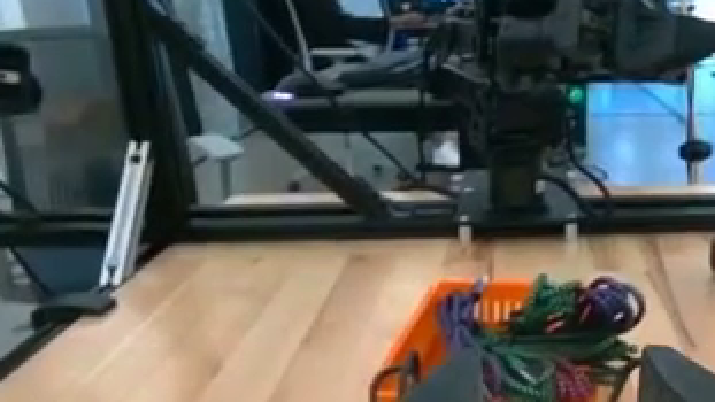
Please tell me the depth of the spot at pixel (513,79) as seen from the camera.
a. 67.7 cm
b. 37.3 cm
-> a
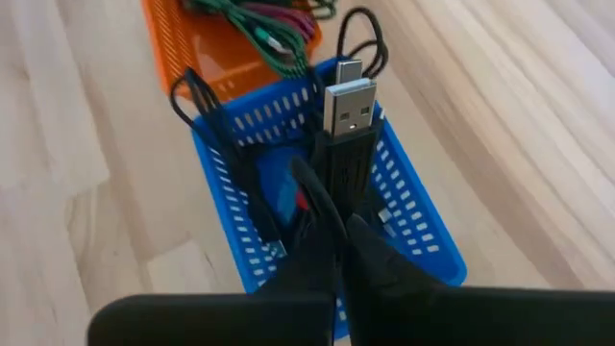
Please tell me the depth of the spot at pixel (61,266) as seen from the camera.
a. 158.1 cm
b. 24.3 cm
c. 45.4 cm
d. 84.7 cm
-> b
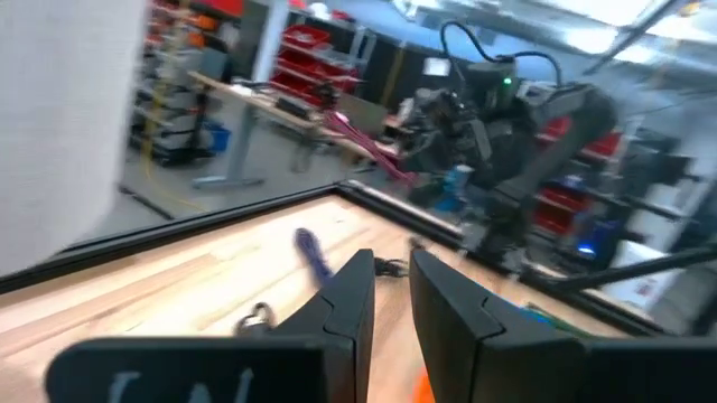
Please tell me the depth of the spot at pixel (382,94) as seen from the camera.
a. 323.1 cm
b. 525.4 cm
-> b
